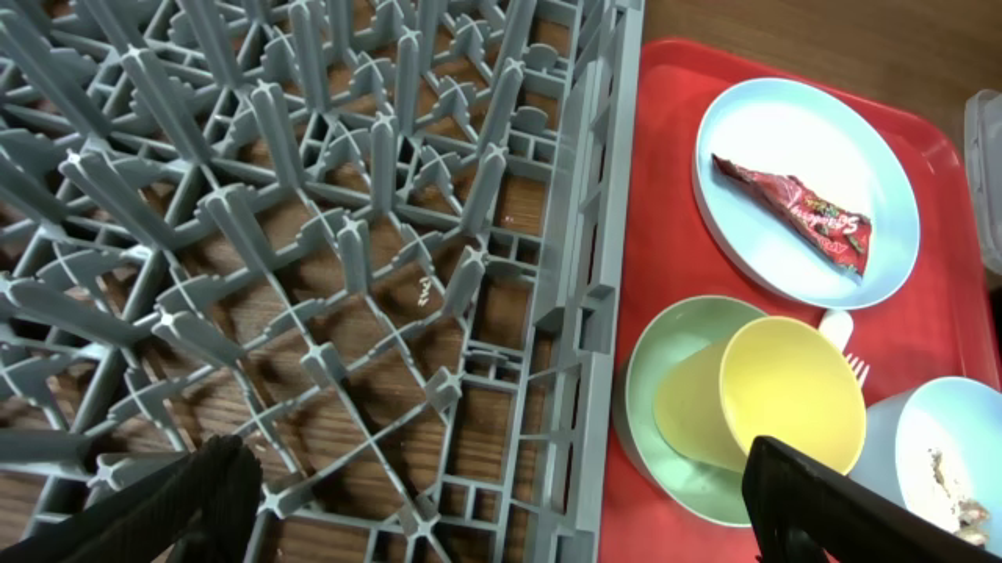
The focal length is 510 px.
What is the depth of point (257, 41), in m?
0.31
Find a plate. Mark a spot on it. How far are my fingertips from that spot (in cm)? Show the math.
Where the fingertips would meet: at (497, 463), depth ≈ 9.5 cm
Plate: at (777, 125), depth ≈ 39.4 cm
Ahead = object depth − fingertip depth = 39.4 − 9.5 = 29.9 cm
Right of the fingertips ≈ 21.6 cm
Down from the fingertips ≈ -15.7 cm
Straight-line distance = √(ahead² + right² + down²) = √(29.9² + 21.6² + (-15.7)²) = 40.1 cm
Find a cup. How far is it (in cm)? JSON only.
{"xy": [767, 383], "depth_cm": 27.2}
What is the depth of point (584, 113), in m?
0.30
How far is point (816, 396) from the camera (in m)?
0.25
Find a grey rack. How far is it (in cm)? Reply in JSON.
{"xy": [144, 93], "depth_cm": 22.5}
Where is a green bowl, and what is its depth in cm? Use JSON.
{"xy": [700, 321], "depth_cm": 30.1}
